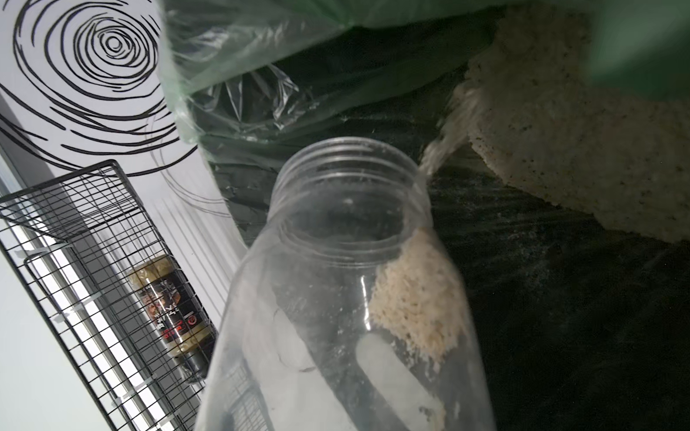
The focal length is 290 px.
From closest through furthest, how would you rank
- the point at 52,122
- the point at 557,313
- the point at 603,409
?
1. the point at 603,409
2. the point at 557,313
3. the point at 52,122

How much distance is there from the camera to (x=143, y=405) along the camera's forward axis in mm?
319

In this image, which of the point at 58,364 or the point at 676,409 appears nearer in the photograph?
the point at 676,409

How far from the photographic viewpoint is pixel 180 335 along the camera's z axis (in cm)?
23.6

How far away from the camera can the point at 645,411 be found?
4.07 inches

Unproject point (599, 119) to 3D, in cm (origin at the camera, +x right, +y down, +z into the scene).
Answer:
(12.7, -4.5, 14.9)

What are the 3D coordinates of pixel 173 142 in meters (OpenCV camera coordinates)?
(-0.239, -0.095, 0.405)

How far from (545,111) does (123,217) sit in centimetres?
42.1

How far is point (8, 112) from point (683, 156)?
1.930 ft

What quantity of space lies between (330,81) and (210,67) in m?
0.038

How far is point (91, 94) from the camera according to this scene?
0.373 metres

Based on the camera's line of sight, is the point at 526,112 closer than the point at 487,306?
No

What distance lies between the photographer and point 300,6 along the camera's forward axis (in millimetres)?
79

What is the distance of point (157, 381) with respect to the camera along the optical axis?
0.332m

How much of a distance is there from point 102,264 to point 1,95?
0.218m

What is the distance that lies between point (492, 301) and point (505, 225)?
3.9 cm

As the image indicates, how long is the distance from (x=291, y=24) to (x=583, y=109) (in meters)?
0.151

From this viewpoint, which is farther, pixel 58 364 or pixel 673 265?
pixel 58 364

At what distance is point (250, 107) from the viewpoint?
0.102 meters

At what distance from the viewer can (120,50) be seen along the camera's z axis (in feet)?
1.292

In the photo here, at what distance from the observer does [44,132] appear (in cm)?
34.7

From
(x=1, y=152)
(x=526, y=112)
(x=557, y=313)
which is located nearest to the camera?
(x=557, y=313)

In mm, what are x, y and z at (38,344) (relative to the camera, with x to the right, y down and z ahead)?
(-347, 136, 318)
